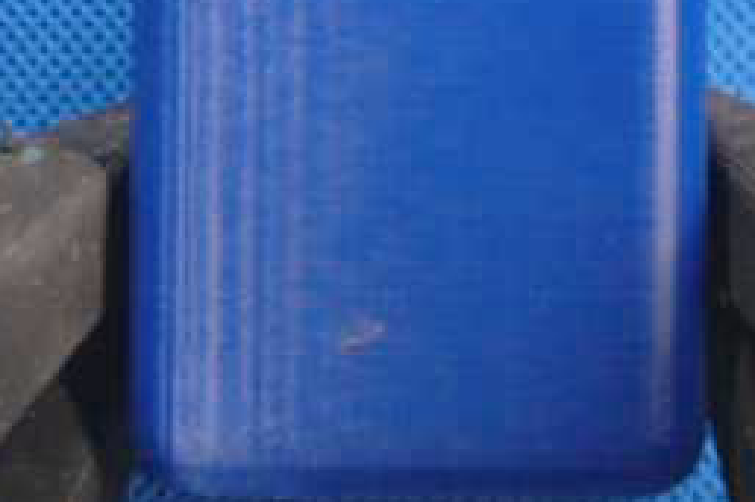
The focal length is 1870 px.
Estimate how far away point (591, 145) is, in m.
0.131
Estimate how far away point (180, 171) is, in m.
0.130
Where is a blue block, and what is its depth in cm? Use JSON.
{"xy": [418, 130], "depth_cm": 13.1}
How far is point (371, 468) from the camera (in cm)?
12.8
